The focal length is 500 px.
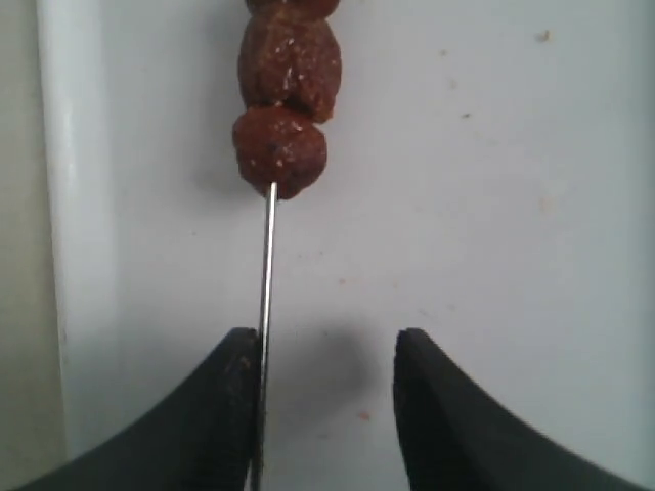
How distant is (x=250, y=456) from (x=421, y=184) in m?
0.077

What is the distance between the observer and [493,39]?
0.408 ft

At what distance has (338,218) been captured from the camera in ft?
0.465

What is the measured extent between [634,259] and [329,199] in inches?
2.98

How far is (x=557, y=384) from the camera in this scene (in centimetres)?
12.3

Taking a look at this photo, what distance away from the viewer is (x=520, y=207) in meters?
0.124

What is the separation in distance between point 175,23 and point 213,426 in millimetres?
128

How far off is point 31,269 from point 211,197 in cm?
8.3

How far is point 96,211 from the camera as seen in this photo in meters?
0.172

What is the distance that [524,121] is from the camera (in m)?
0.123

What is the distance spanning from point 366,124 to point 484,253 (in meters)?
0.046

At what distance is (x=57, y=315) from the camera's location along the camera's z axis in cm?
17.7

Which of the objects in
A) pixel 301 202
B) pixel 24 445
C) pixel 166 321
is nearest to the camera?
pixel 301 202

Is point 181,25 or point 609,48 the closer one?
point 609,48

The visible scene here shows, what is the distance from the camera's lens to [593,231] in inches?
4.67

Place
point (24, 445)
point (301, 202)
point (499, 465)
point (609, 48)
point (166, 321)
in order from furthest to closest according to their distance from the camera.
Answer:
point (24, 445), point (166, 321), point (301, 202), point (609, 48), point (499, 465)

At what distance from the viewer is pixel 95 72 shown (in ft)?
0.558

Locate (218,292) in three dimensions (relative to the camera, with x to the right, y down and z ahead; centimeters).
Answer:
(-3.4, 2.0, 15.8)

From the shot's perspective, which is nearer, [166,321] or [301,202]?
[301,202]

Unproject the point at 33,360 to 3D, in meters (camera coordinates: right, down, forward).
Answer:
(-0.110, 0.050, 0.191)

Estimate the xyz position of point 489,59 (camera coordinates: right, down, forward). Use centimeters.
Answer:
(4.0, -4.1, 12.5)

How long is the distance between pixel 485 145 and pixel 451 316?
44mm
